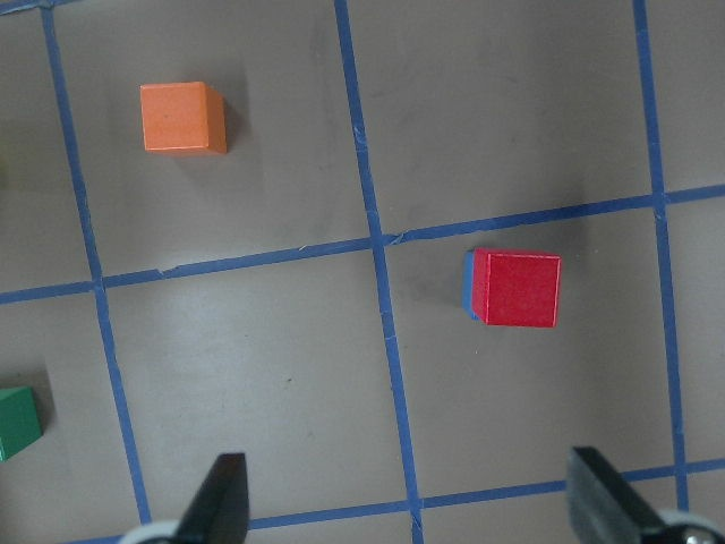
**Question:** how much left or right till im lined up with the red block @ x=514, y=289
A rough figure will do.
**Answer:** 9 cm right

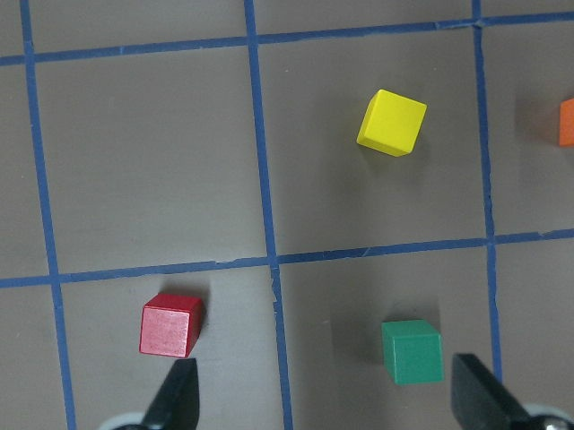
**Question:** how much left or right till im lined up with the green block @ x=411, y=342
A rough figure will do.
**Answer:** 11 cm right

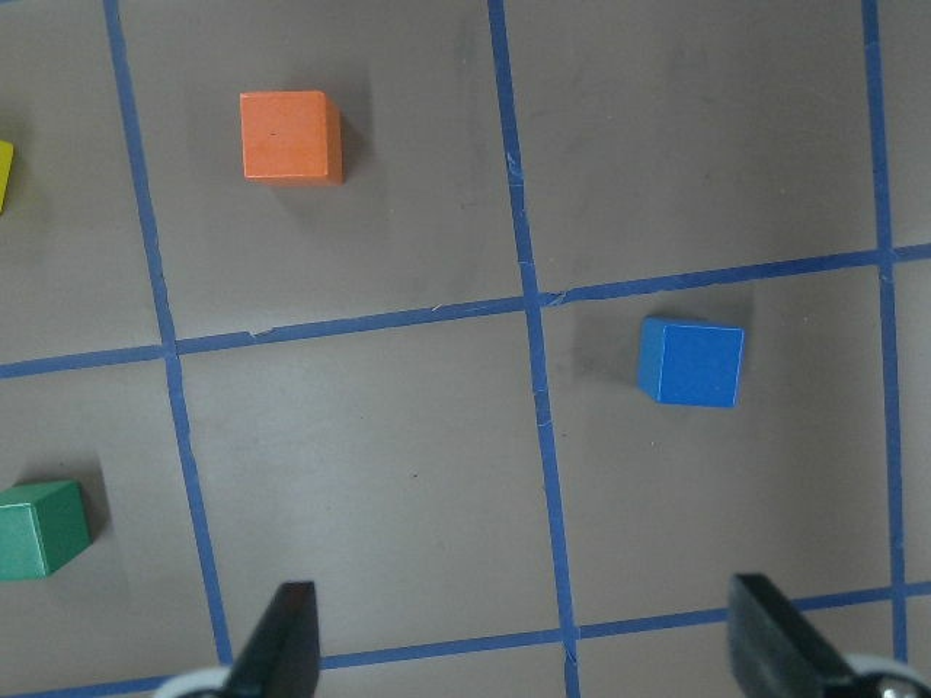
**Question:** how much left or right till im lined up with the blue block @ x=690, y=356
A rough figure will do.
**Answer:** 12 cm right

